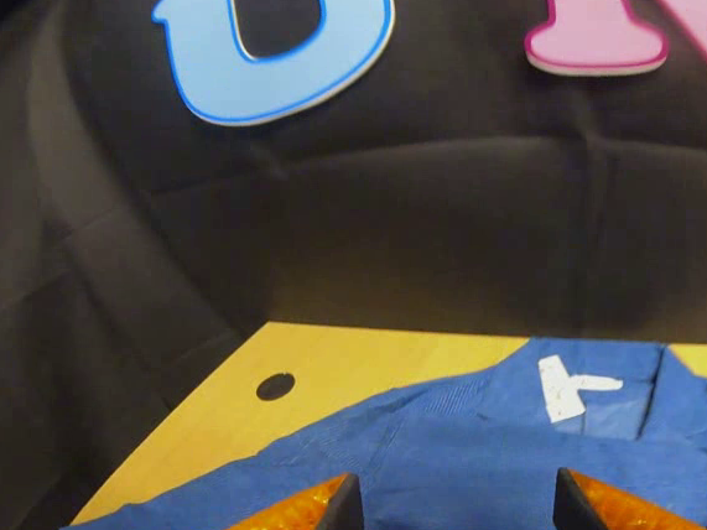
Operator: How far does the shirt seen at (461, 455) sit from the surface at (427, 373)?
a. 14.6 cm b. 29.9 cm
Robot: a.
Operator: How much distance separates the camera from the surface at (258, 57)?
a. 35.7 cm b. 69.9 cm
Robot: a.
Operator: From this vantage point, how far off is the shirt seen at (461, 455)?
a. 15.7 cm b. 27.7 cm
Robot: b.
